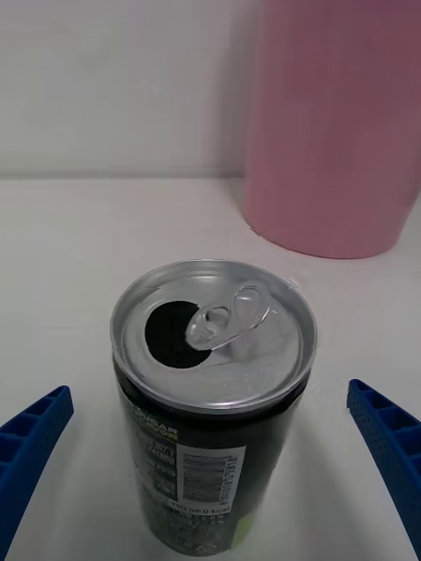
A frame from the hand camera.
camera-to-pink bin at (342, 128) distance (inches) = 9.8
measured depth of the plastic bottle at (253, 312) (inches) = no plastic bottle in this image
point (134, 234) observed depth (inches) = 13.2
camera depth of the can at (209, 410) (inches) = 3.1
